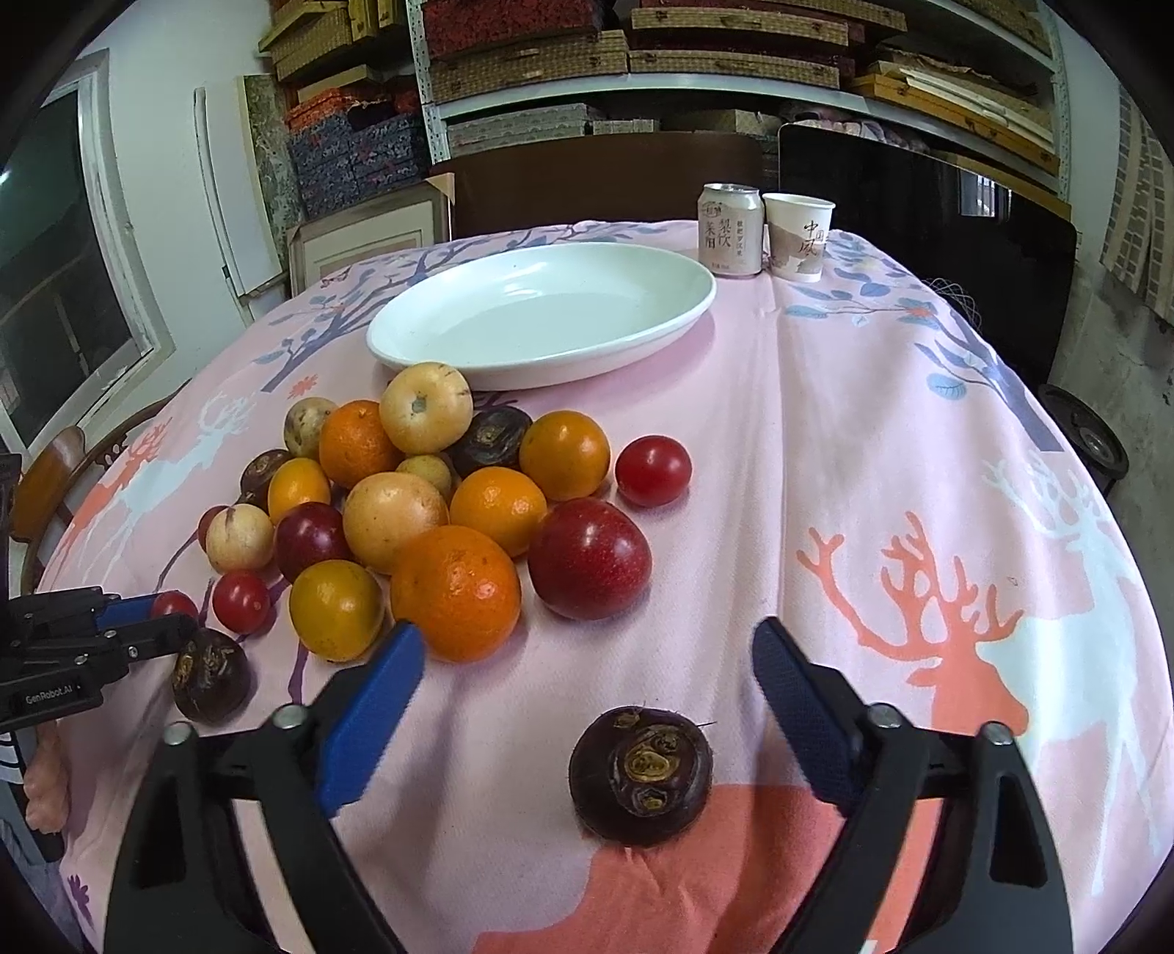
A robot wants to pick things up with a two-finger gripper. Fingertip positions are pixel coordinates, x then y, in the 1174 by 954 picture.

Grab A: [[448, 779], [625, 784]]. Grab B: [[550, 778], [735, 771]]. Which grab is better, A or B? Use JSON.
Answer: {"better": "B", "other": "finger_hits_object"}

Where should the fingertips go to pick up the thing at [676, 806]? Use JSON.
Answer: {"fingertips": [[536, 791], [747, 757]]}

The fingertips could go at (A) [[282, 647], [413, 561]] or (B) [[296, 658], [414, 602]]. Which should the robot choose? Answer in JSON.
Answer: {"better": "B", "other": "blocked"}

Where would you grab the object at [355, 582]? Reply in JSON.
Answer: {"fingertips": [[281, 635], [431, 589]]}

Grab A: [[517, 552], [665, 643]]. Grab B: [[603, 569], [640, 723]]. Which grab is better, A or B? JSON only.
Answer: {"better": "A", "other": "finger_hits_object"}

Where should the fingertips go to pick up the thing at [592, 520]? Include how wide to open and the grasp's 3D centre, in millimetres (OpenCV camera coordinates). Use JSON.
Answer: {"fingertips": [[510, 605], [678, 556]], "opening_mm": 63, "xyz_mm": [2, 29, 158]}

